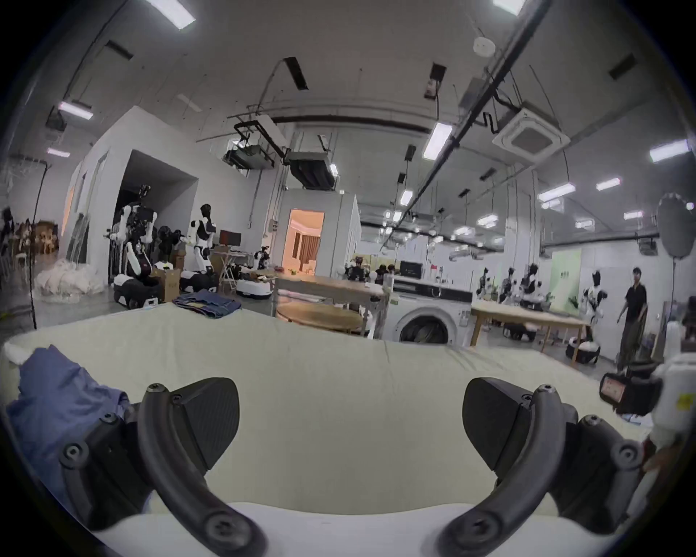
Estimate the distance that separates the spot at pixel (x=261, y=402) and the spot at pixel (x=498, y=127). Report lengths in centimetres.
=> 418.4 cm.
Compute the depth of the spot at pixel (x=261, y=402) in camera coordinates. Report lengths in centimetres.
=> 34.3 cm.
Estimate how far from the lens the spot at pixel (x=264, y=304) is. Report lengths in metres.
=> 3.364 m.
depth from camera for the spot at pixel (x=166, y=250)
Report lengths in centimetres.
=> 301.3 cm.
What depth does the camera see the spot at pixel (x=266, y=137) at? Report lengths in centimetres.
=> 393.0 cm.
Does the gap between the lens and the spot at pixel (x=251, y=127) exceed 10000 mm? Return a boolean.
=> False
